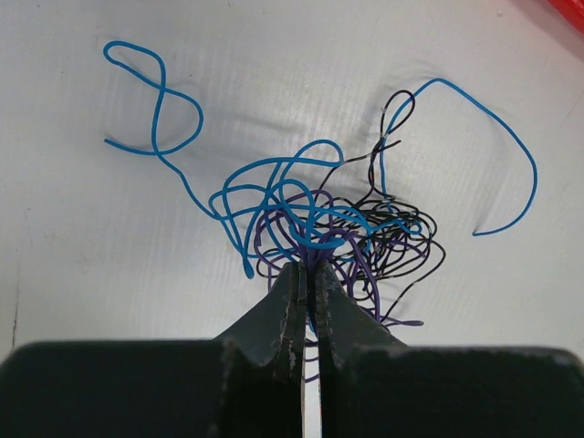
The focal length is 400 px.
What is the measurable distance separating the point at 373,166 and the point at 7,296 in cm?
21.9

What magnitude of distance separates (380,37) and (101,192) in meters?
0.170

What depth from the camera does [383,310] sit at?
0.262 metres

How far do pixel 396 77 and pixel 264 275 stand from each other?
0.447 ft

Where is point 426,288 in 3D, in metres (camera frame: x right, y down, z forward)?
(0.090, 0.047, 0.261)

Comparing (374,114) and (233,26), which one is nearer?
(233,26)

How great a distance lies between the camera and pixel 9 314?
232mm

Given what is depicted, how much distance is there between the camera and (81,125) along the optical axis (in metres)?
0.205

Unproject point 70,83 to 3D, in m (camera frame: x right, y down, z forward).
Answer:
(-0.108, -0.066, 0.199)

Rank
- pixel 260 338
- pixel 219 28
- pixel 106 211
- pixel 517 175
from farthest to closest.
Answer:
1. pixel 517 175
2. pixel 106 211
3. pixel 219 28
4. pixel 260 338

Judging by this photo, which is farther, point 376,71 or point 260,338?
point 376,71

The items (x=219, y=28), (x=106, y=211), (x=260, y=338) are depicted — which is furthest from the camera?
(x=106, y=211)

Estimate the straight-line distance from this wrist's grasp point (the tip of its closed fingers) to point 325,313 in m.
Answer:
0.056

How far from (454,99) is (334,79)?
0.073 meters

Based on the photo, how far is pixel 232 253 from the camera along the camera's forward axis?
236 mm

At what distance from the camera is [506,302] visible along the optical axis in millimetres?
274

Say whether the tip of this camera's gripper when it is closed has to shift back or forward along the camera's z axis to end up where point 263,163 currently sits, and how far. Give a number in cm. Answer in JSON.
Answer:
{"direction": "forward", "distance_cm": 7.3}

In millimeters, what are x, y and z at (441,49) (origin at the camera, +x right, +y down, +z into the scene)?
(83, -94, 215)

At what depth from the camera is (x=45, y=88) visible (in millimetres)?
198

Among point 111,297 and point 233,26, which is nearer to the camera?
point 233,26

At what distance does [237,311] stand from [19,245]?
0.407 feet

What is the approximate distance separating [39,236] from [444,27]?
24.8 centimetres

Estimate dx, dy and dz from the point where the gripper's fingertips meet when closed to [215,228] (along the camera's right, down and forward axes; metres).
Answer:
(-0.051, -0.013, 0.081)

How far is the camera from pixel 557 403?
2.9 centimetres

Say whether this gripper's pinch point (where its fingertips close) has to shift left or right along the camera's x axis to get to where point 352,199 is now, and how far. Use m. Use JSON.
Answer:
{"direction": "right", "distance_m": 0.029}

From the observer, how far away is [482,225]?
9.92 inches

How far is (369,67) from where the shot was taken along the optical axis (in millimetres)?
213
